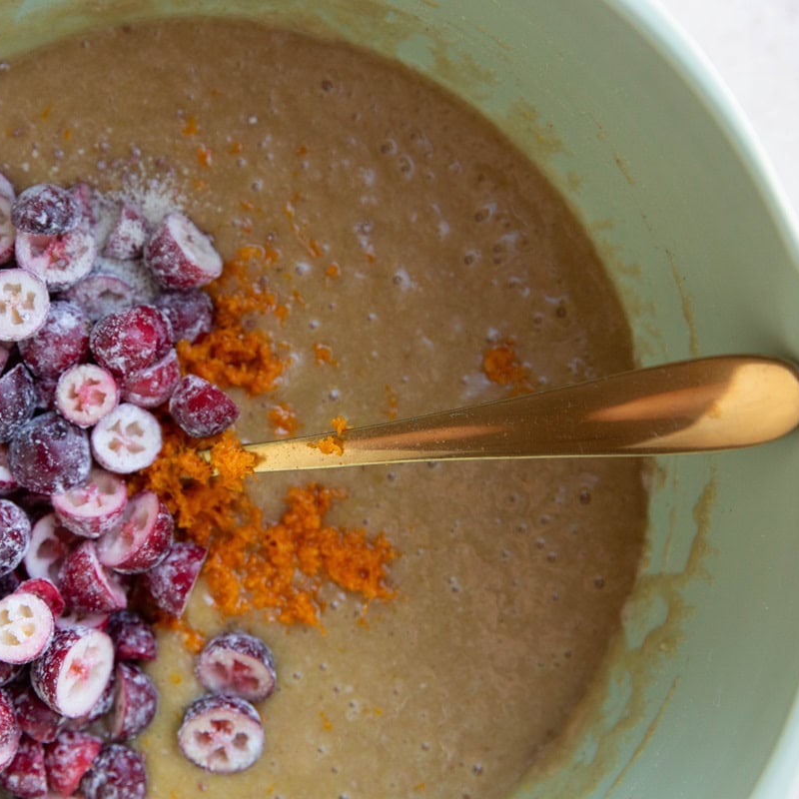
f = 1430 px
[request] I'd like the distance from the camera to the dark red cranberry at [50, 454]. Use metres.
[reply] 0.267 m
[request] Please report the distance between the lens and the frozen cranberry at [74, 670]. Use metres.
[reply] 0.271 m
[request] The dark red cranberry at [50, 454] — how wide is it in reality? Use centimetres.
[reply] 1.5 cm
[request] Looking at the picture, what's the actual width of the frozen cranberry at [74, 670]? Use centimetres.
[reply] 1.3 cm
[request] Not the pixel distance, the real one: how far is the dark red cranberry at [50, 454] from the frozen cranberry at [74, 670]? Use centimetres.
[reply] 4.1 cm
